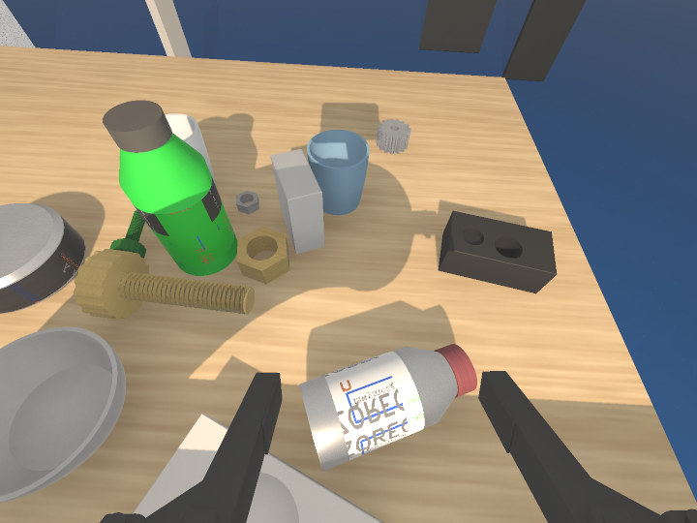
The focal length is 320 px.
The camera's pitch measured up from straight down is 34 deg.
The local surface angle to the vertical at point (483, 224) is 90 deg.
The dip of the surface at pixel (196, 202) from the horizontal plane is 89 deg.
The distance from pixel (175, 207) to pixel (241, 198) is 106 millimeters.
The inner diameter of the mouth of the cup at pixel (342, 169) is 48 millimeters.
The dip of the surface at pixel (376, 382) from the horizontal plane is 14 deg.
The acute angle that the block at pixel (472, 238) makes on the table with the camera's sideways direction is 15 deg.
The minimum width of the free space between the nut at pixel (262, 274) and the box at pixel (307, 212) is 5 millimeters.
